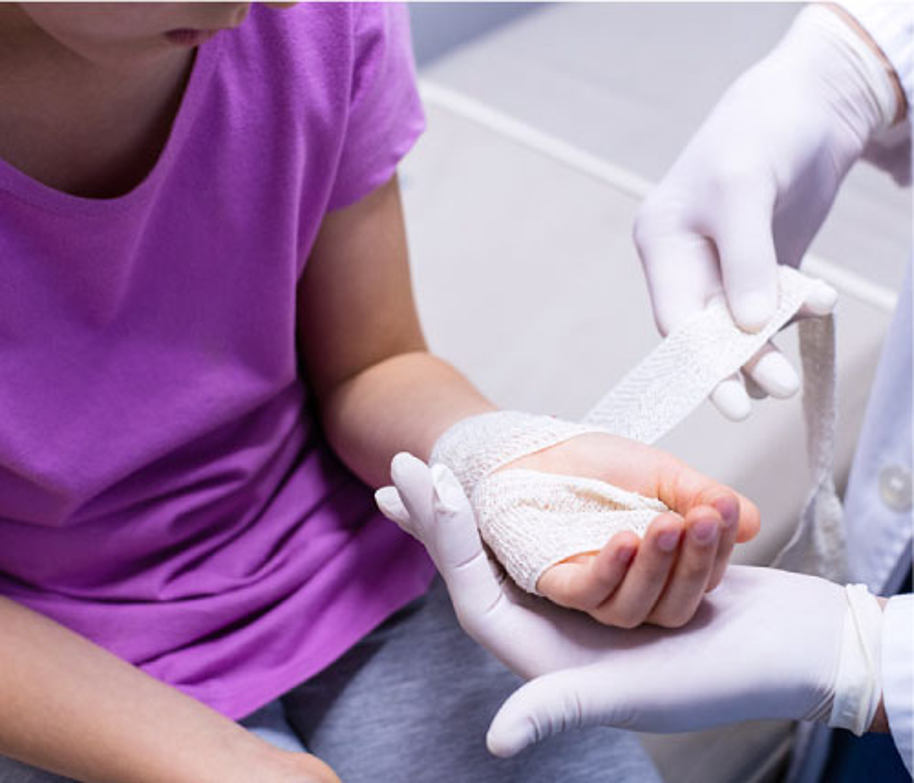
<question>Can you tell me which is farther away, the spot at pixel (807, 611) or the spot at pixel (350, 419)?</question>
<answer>I'd go with the spot at pixel (350, 419).</answer>
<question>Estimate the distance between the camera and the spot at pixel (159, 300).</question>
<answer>754 millimetres, roughly.</answer>
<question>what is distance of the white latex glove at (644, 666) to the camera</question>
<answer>Approximately 682 millimetres.</answer>
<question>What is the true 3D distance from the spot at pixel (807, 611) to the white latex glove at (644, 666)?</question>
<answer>~76 millimetres</answer>
